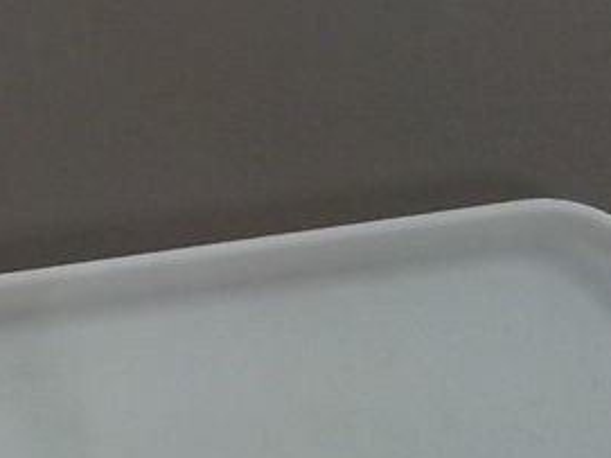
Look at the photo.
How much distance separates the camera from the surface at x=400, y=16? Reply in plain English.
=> In this image, the depth of the surface at x=400, y=16 is roughly 252 mm.
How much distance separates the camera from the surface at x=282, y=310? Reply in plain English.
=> In this image, the depth of the surface at x=282, y=310 is roughly 241 mm.
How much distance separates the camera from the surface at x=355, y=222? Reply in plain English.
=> In this image, the depth of the surface at x=355, y=222 is roughly 246 mm.
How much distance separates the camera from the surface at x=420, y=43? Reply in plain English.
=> In this image, the depth of the surface at x=420, y=43 is roughly 252 mm.
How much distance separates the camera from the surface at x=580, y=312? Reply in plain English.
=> In this image, the depth of the surface at x=580, y=312 is roughly 254 mm.
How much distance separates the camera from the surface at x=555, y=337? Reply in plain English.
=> In this image, the depth of the surface at x=555, y=337 is roughly 252 mm.
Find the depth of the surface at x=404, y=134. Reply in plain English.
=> Measured from the camera, the surface at x=404, y=134 is 250 mm away.
